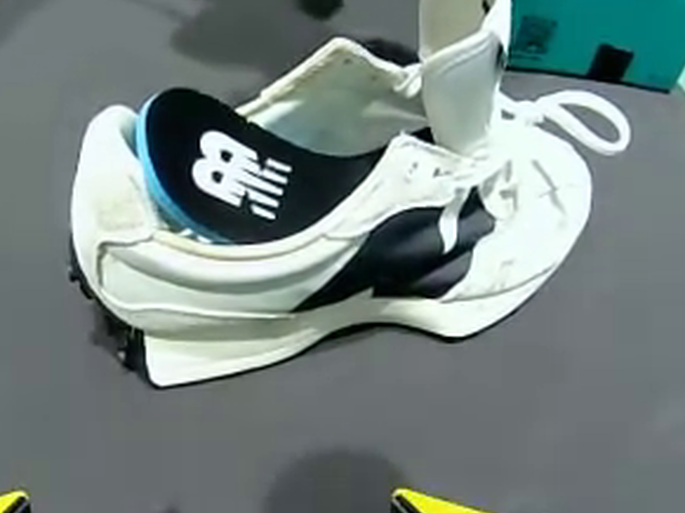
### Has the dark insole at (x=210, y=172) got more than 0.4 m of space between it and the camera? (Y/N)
N

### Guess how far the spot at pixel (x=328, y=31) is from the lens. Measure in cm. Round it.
About 42 cm

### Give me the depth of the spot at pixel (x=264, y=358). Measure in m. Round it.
About 0.23 m

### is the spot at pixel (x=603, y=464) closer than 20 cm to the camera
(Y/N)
N

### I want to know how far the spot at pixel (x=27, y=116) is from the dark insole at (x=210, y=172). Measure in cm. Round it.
About 25 cm

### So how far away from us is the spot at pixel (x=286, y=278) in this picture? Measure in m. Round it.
About 0.18 m

